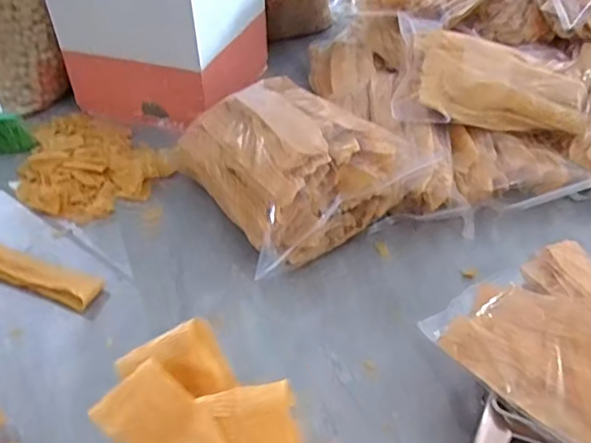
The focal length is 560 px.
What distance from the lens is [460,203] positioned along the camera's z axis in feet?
3.458

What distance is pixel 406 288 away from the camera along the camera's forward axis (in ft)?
3.315

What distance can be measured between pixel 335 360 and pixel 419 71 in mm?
619

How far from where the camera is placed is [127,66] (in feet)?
4.400

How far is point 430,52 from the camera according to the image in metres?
1.142

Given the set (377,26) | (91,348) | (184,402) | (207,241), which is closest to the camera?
(184,402)

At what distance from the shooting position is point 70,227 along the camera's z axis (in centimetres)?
113.3

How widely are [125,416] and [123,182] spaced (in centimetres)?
88.2

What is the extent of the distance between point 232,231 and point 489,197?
1.722ft

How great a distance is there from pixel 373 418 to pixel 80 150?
34.00 inches

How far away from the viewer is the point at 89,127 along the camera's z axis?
1.348 meters

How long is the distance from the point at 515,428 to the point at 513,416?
0.077 feet

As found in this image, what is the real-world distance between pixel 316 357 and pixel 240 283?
0.204 m

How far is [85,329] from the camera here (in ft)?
3.104

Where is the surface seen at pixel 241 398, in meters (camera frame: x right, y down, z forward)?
(-0.037, 0.121, 0.382)

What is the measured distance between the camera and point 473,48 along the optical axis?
1150mm

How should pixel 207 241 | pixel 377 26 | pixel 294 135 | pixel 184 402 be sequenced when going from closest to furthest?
1. pixel 184 402
2. pixel 294 135
3. pixel 207 241
4. pixel 377 26

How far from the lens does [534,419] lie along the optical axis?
27.48 inches

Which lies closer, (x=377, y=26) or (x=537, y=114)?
(x=537, y=114)

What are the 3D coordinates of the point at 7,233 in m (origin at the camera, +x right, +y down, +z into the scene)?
(-0.576, 0.024, 1.128)

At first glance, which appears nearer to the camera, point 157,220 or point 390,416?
point 390,416

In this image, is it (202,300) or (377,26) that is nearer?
(202,300)

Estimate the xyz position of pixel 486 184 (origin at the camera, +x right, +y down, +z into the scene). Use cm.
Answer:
(38.5, -7.4, 111.6)
